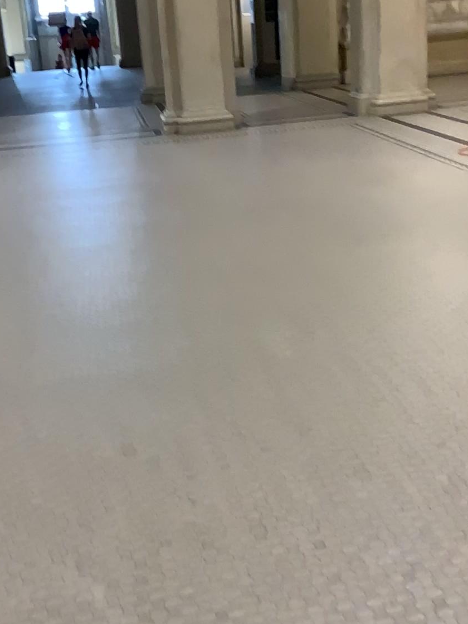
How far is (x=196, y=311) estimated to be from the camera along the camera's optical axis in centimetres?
452

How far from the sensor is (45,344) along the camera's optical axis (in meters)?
4.23

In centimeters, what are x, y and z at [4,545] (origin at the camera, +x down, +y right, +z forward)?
(69, -68, 267)

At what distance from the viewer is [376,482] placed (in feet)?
9.48

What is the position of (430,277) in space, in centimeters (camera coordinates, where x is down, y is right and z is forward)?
(-19, 106, 483)

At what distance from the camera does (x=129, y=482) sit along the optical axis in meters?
2.97

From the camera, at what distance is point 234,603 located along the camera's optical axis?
2369mm

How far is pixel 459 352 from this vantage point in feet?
12.6

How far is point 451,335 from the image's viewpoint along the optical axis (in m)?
4.04

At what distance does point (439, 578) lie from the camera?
2.42 meters

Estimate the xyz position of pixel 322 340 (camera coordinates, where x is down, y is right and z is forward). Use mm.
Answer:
(127, 400, 4073)

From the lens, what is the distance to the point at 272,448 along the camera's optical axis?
3138 millimetres
